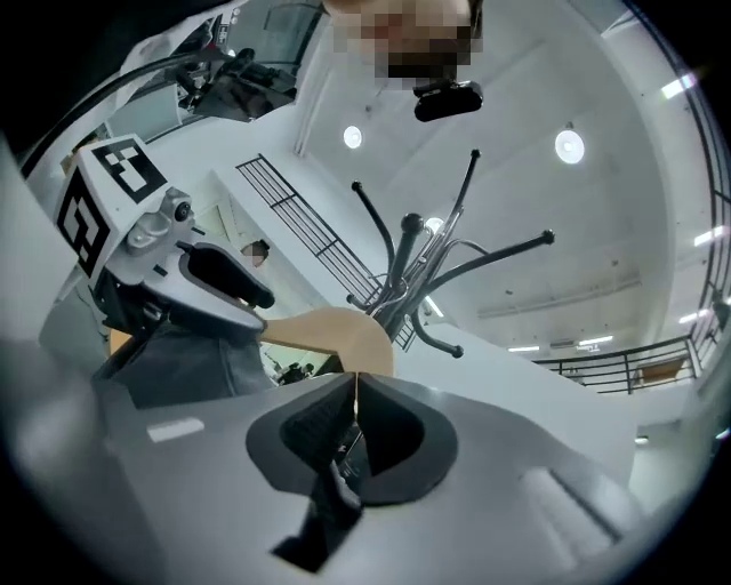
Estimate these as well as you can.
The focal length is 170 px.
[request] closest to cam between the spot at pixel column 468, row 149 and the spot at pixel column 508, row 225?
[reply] spot at pixel column 468, row 149
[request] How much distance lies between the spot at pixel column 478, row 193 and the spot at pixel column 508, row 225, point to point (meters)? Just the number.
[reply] 1.11
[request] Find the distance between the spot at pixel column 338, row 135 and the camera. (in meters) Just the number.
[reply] 3.76
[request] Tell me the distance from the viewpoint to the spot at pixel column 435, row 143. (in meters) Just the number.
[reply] 3.19
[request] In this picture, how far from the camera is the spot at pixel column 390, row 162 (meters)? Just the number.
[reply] 3.88
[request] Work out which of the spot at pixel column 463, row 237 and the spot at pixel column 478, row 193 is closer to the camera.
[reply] spot at pixel column 478, row 193
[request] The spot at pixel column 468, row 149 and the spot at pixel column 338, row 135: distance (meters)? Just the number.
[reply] 3.36
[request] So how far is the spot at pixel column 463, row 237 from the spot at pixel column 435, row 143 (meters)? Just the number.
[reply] 2.48
